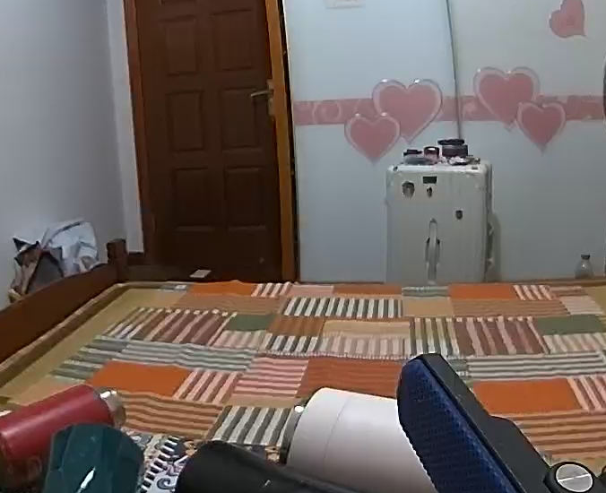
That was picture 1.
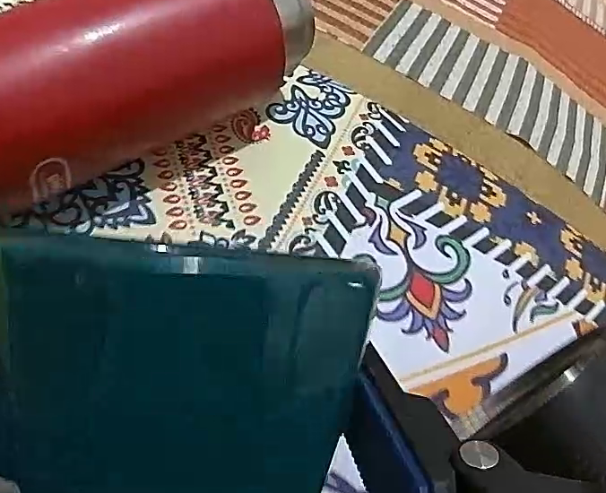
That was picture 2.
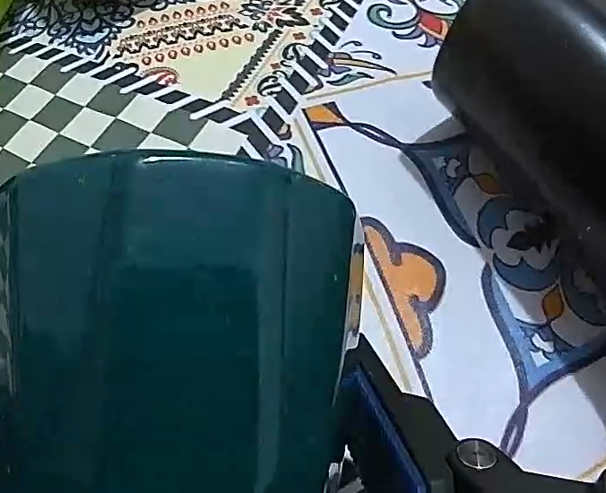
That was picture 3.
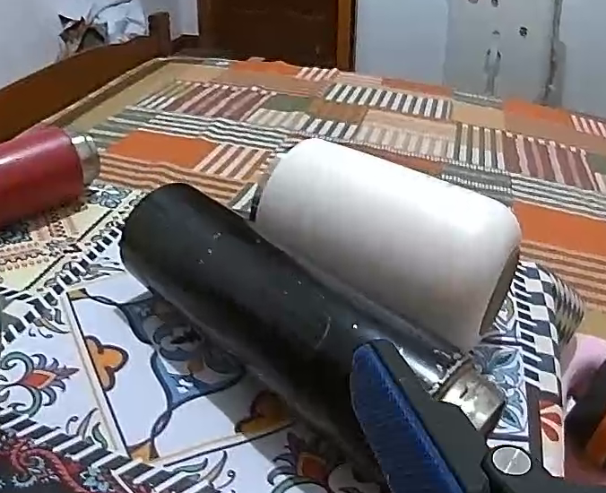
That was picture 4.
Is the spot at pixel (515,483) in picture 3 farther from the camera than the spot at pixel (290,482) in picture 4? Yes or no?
no
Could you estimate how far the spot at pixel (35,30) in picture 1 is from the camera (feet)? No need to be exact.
7 feet
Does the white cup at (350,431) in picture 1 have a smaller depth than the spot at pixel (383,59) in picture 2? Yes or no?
yes
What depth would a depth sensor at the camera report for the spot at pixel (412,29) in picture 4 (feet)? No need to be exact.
7 feet
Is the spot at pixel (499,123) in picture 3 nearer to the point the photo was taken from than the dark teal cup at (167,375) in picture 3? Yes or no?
no
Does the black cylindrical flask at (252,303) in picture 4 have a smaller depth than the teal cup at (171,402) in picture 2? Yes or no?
no
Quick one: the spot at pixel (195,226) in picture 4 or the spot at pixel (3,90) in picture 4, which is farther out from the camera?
the spot at pixel (3,90) in picture 4
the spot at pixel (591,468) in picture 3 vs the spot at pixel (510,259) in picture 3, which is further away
the spot at pixel (510,259) in picture 3
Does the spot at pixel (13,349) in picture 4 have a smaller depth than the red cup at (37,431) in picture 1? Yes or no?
yes
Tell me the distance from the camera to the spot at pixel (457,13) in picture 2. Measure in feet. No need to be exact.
2 feet
